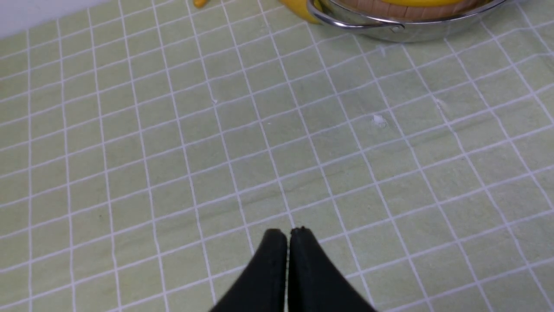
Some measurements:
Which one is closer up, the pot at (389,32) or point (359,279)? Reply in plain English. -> Of the two, the pot at (389,32) and point (359,279), the one nearest the camera is point (359,279).
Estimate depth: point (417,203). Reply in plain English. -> As far as I can tell, point (417,203) is 0.387 meters from the camera.
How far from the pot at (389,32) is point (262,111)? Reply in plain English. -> The actual distance between point (262,111) and the pot at (389,32) is close to 0.165 meters.
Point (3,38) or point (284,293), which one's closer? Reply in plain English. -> Measured from the camera, the closer of point (284,293) and point (3,38) is point (284,293).
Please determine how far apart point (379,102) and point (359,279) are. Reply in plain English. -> The vector from point (379,102) to point (359,279) has a length of 0.195 meters.
